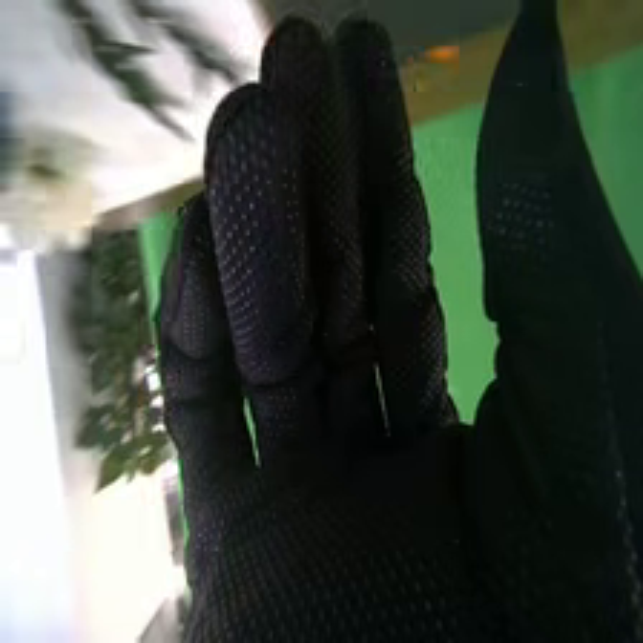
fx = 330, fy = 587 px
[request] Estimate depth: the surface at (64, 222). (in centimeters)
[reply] 26.0 cm.
